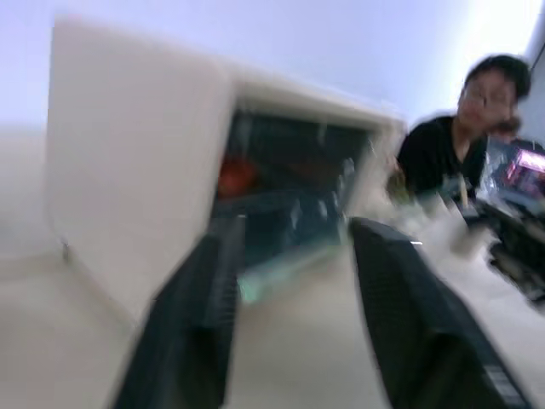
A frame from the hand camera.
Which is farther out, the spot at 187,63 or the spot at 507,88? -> the spot at 507,88
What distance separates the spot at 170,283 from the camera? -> about 70 mm
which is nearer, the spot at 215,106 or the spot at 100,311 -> the spot at 215,106
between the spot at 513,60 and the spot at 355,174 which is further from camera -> the spot at 513,60
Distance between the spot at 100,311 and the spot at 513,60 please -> about 1171 mm
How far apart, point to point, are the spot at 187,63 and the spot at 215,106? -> about 28 mm
